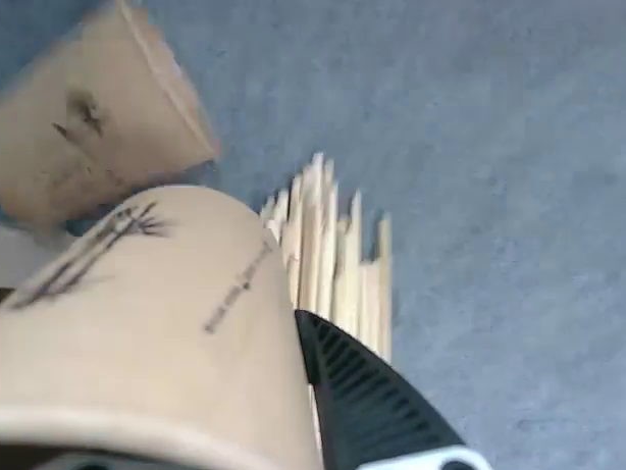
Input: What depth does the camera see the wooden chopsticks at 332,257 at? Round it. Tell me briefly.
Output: Close to 25 centimetres.
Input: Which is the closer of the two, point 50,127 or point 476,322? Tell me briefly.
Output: Should be point 50,127.
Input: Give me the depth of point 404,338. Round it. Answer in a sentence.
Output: I'd say 25 centimetres.
